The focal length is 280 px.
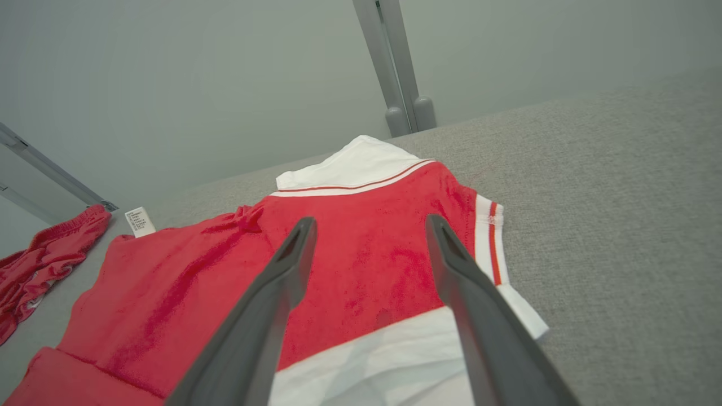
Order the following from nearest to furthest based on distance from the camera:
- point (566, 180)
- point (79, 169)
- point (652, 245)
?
1. point (652, 245)
2. point (566, 180)
3. point (79, 169)

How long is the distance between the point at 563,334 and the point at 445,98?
1.662ft

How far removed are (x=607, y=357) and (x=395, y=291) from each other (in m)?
0.103

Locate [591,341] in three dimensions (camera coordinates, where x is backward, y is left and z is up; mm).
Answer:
(-126, -109, -65)

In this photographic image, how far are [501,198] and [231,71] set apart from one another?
53.6cm

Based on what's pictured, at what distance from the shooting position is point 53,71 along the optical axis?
52.6cm

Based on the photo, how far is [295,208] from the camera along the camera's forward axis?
0.803ft

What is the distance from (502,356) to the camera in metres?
0.060

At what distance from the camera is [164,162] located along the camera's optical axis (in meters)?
0.706

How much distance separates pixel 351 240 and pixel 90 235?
0.413m

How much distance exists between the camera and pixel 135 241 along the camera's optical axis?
0.294 meters

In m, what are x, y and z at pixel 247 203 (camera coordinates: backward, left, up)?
(-0.309, 0.126, -0.001)

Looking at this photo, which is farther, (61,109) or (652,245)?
(61,109)

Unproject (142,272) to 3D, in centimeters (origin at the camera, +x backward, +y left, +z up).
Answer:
(-26.5, 21.2, -6.7)

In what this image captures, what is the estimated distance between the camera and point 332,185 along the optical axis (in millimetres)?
269

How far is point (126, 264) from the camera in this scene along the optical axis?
0.929 ft

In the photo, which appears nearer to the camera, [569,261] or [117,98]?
[569,261]

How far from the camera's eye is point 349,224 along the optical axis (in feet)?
0.715

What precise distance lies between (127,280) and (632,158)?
0.438m

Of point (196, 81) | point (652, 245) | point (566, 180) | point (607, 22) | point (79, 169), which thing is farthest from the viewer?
point (79, 169)

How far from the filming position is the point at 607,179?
0.589ft

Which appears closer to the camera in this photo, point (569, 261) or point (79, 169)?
point (569, 261)

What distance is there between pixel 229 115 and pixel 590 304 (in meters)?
0.657
